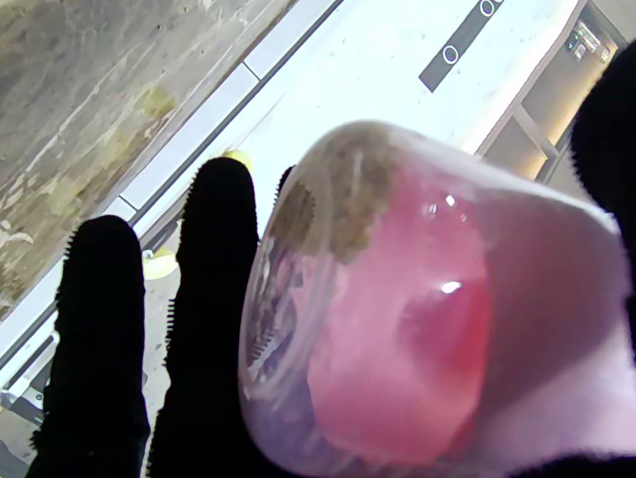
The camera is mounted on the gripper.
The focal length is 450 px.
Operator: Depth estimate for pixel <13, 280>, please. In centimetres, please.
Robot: about 36.2 centimetres
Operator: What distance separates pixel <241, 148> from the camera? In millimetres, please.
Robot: about 581 millimetres
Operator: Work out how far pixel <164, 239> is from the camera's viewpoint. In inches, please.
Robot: about 21.2 inches
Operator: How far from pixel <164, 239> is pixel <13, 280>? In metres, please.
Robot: about 0.189 metres
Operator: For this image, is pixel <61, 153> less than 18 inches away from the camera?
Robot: yes
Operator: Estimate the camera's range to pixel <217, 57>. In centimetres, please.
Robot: about 42.9 centimetres
